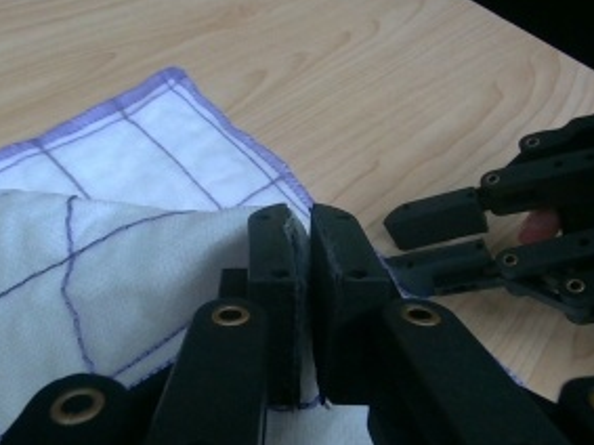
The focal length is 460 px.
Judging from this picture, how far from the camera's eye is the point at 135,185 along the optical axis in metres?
0.209

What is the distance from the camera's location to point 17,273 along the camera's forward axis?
0.168m

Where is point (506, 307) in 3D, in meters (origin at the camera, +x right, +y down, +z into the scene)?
(0.095, 0.039, 0.216)

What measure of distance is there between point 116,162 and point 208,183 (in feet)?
0.152

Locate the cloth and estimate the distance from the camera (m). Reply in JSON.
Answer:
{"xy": [22, 282], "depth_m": 0.167}

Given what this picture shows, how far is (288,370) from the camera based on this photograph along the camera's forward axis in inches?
3.16

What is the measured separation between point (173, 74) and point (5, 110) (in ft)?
0.300

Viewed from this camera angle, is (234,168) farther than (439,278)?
Yes

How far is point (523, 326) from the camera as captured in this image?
212 mm

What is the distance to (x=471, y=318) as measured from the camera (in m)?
0.209

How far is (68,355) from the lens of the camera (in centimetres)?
15.5

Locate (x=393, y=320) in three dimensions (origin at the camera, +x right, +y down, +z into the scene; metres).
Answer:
(0.015, 0.015, 0.072)

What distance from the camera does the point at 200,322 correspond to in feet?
0.227

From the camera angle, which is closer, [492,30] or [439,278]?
[439,278]

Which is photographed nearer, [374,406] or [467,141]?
[374,406]

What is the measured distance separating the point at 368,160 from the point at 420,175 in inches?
1.17

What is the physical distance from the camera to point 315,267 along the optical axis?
0.096m

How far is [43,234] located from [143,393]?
0.463ft
